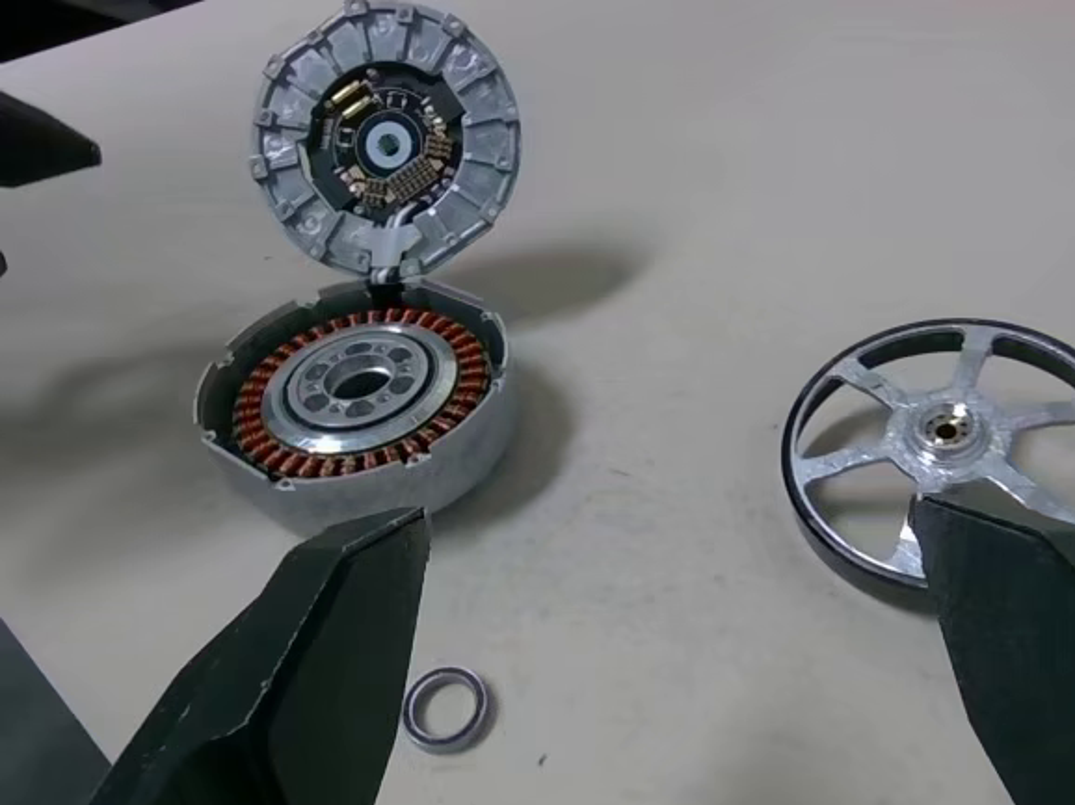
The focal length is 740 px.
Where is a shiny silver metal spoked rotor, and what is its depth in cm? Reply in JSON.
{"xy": [949, 435], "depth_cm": 20.4}
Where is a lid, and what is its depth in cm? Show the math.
Position in the image: (385, 129)
Edges: (279, 220), (494, 57)
Size in pixels = √((494 − 279)² + (220 − 57)²) = 270 px
Physical size ≈ 8.9 cm
Distance from the camera = focal length × physical size / size in pixels = 740 × 8.9 / 270 = 24.4 cm
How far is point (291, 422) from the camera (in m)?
0.21
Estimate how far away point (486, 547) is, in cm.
21.1
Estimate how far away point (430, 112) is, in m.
0.24
